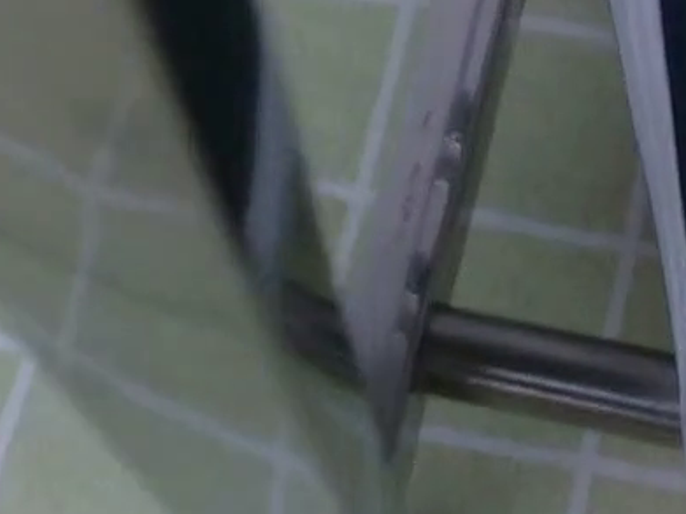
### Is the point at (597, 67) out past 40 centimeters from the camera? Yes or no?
no

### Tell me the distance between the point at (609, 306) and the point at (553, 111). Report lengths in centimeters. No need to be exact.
I get 4 centimeters.

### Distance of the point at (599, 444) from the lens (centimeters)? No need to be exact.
It's roughly 26 centimeters from the lens.

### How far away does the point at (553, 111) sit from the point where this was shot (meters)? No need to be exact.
Somewhere near 0.29 meters.

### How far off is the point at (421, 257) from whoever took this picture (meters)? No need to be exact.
Close to 0.19 meters.

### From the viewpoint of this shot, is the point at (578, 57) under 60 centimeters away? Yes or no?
yes

